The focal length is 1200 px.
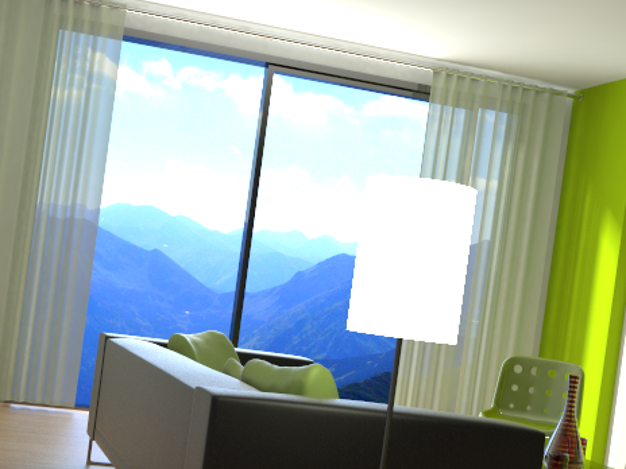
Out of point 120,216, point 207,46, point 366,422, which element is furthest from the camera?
point 120,216

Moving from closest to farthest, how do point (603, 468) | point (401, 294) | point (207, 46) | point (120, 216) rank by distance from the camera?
1. point (401, 294)
2. point (603, 468)
3. point (207, 46)
4. point (120, 216)

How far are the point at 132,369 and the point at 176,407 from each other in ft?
3.04

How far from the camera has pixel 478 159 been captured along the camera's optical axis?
27.4ft

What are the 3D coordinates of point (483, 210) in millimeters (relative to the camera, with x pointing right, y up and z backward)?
(1180, 160, -8321)

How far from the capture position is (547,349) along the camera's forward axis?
27.9 ft

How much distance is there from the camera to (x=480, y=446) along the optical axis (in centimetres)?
339

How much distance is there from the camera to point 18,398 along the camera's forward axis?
7390 mm

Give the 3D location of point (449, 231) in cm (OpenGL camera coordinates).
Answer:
(34, 1, -296)

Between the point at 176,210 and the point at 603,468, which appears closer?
the point at 603,468

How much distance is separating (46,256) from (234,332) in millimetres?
1346

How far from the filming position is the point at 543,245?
333 inches

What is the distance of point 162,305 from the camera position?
1405 centimetres

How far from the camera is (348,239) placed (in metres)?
14.3

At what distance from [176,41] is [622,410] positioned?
3738mm

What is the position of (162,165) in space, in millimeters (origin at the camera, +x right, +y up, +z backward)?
(-1763, 809, -14078)

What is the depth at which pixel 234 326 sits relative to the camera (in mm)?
7982

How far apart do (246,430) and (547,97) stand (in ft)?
18.9

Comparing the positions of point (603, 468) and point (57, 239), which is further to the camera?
point (57, 239)

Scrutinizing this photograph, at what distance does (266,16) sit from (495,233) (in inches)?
87.2

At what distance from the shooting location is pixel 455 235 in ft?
9.76

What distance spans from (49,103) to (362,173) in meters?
7.21

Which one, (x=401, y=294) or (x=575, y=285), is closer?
(x=401, y=294)
